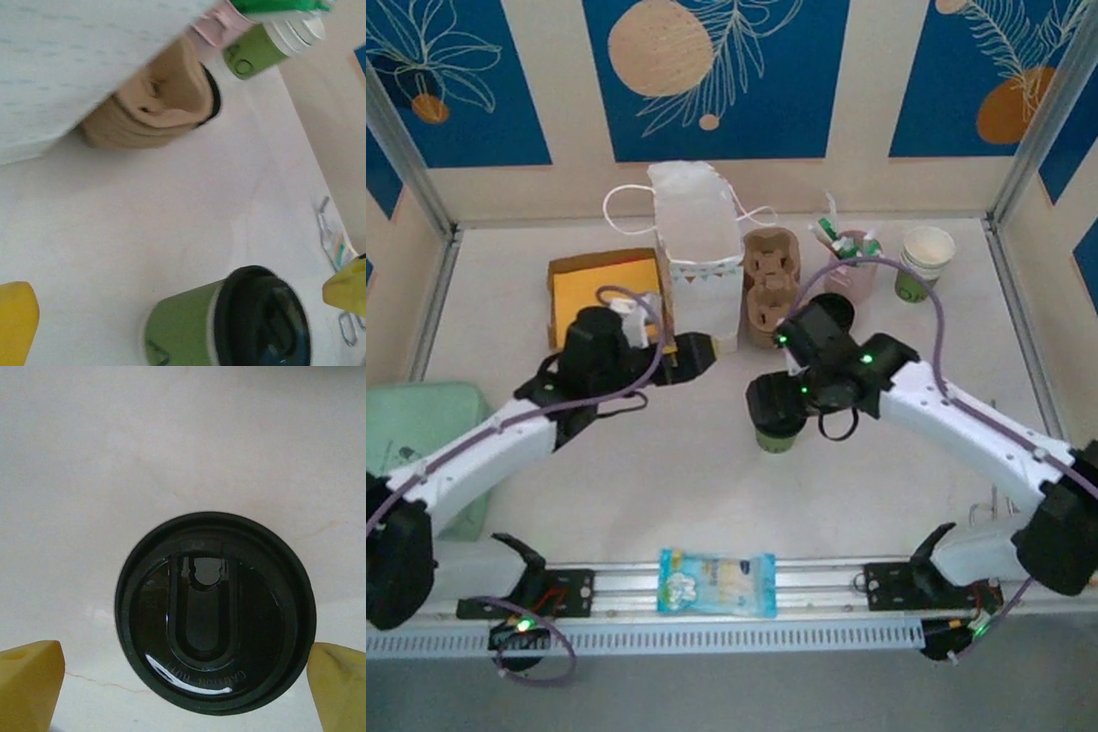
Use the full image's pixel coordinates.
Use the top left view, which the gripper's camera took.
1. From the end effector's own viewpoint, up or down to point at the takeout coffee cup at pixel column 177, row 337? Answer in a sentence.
It has to go down to point at the takeout coffee cup at pixel column 177, row 337.
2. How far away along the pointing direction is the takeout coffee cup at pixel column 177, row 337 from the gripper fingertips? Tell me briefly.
9.1 centimeters from the fingertips.
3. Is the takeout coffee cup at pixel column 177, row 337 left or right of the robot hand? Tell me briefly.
Confirmed: left.
